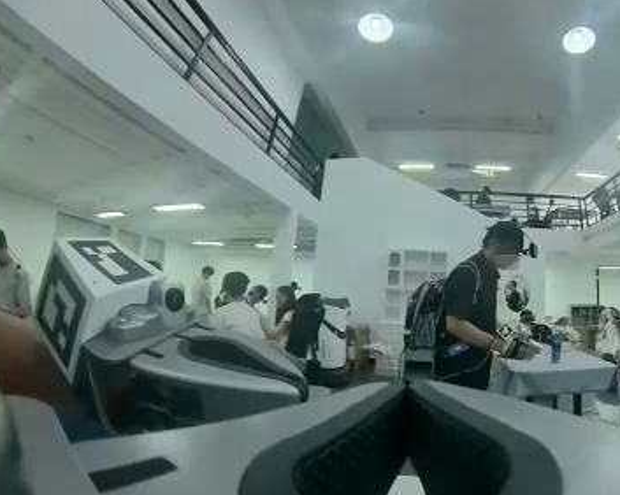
* **the spot at (x=267, y=51) camera depth:** 12 feet
* **greater camera distance (the spot at (x=178, y=120), the spot at (x=366, y=6)):** the spot at (x=366, y=6)
* **the spot at (x=603, y=72) distance to camera:** 8 feet
* **the spot at (x=264, y=111) z-depth:** 12 feet
* **camera range to the spot at (x=534, y=215):** 16 feet
* **straight-line distance the spot at (x=267, y=51) to the spot at (x=534, y=215):** 22 feet
* **viewer distance to the spot at (x=192, y=88):** 9 feet
